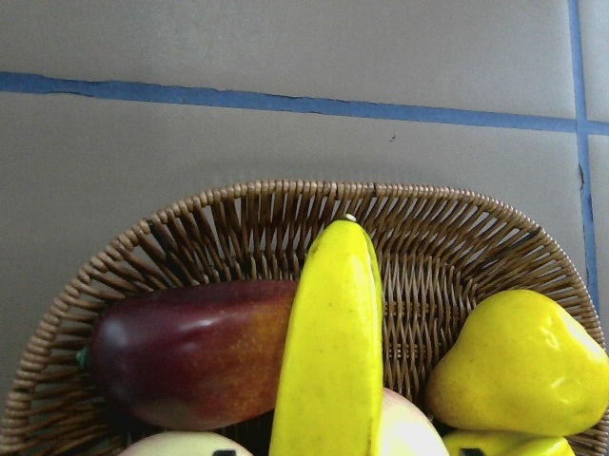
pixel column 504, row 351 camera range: 22.1 centimetres
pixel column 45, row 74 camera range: 22.0 centimetres
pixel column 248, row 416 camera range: 18.2 centimetres
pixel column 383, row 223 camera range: 24.0 centimetres
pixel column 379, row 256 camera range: 25.4 centimetres
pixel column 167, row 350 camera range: 17.2 centimetres
